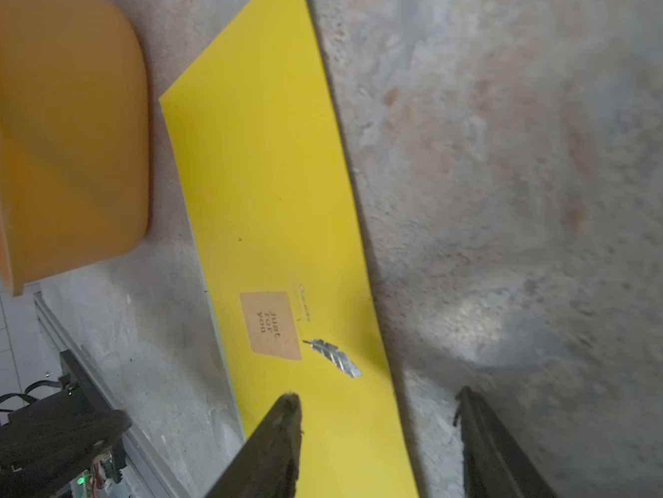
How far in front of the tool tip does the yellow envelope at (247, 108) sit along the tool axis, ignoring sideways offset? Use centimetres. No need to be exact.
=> About 8 centimetres.
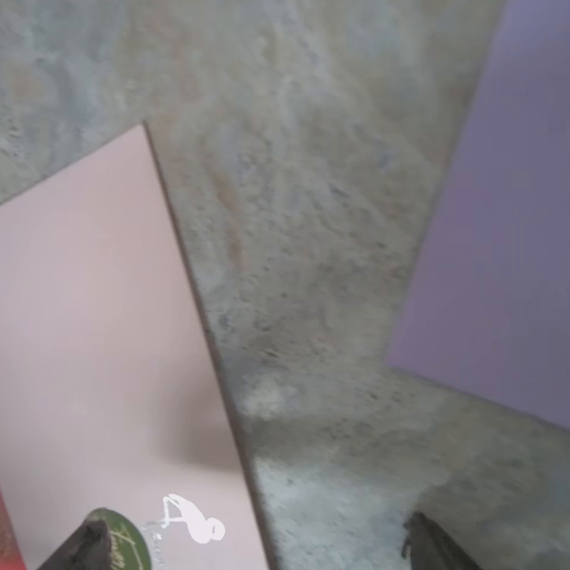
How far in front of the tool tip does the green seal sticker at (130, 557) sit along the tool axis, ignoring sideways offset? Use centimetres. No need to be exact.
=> About 3 centimetres.
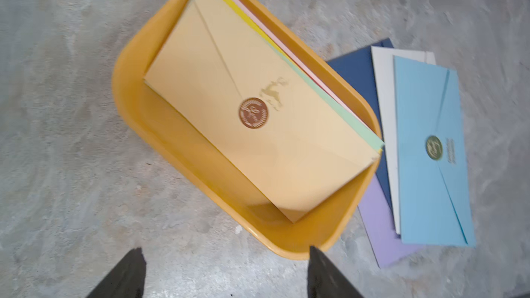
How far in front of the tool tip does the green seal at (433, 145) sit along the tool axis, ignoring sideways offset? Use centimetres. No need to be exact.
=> About 22 centimetres.
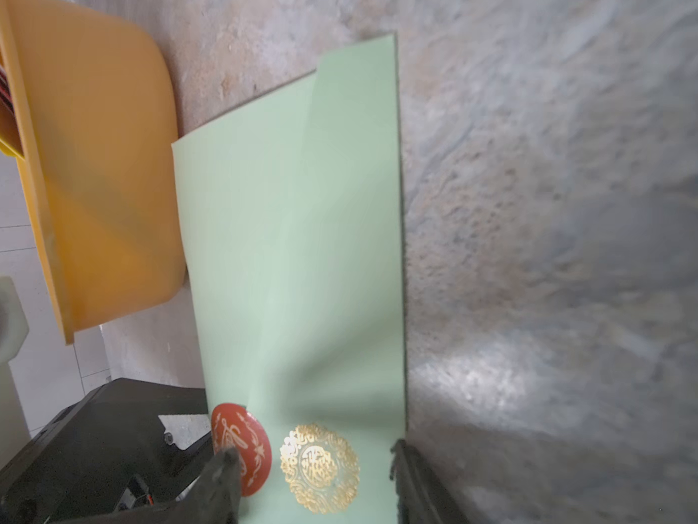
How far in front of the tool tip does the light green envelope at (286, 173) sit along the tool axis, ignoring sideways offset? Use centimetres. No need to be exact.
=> About 5 centimetres.
